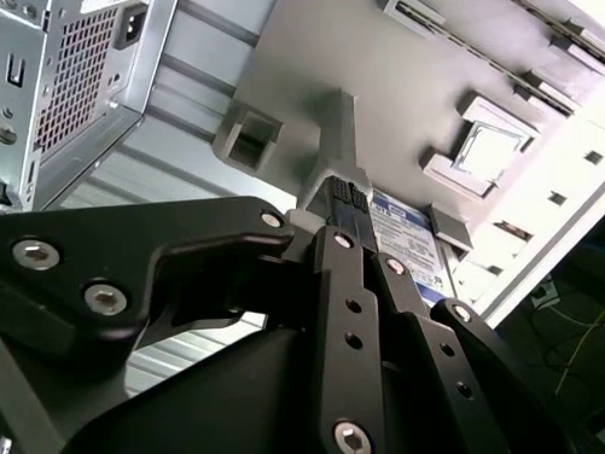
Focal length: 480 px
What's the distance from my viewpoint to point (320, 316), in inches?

3.5

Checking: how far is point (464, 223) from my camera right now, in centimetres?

37.9

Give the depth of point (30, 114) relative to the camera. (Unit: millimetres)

182

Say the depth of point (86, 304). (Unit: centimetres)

6.8

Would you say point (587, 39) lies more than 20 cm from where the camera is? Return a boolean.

True

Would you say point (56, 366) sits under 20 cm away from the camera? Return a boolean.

True

